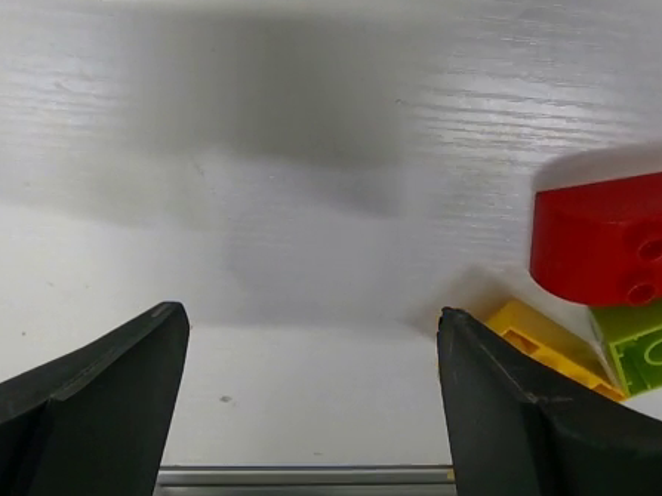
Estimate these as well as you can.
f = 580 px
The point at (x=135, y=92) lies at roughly 14.0 centimeters from the camera.
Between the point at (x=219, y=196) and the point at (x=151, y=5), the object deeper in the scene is the point at (x=219, y=196).
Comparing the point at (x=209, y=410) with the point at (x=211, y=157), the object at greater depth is the point at (x=209, y=410).
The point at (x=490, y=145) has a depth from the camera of 15.5 centimeters.
